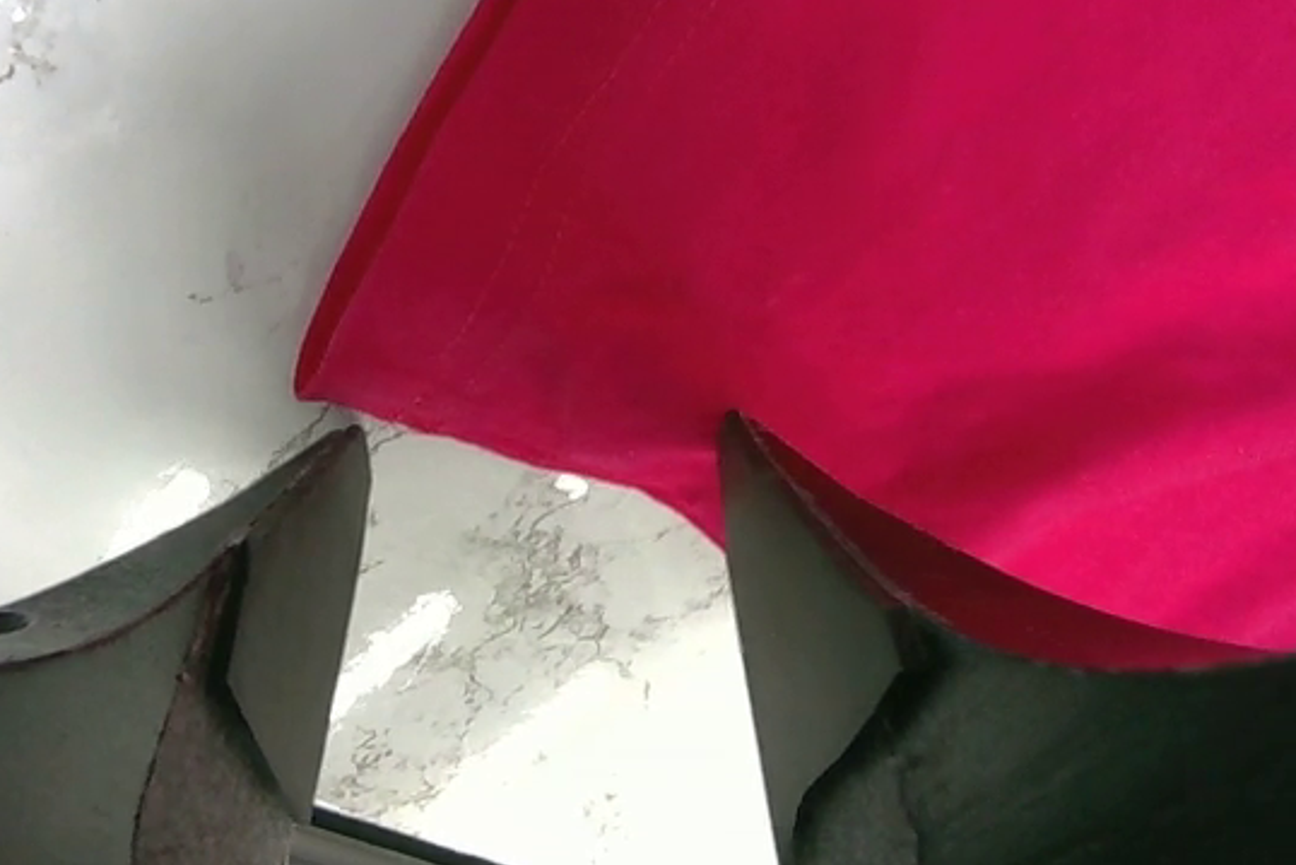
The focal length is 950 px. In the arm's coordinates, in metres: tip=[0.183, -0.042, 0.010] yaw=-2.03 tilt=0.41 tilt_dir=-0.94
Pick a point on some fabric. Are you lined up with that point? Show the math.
Fabric: at (866, 109)
Going straight down, the gripper lands at: (531, 433)
Offset right in the picture ≈ 0.049 m
Offset up in the picture ≈ 0.051 m
Picture right, in the arm's axes = (cos(yaw), sin(yaw)) = (cos(-2.03), sin(-2.03)) = (-0.443, -0.896)
Picture up, in the arm's axes = (-sin(yaw), cos(yaw)) = (0.896, -0.443)
Move = offset right × picture right + offset up × picture up = 0.049 × (-0.443, -0.896) + 0.051 × (0.896, -0.443) = (0.024, -0.066) m
Goal = tip + move = (0.183, -0.042) + (0.024, -0.066) = (0.207, -0.108) m
Distance to move = √(0.024² + (-0.066)²) = 0.070 m
Lined up (within 0.02 m)? 0.070 ≥ 0.02, so no
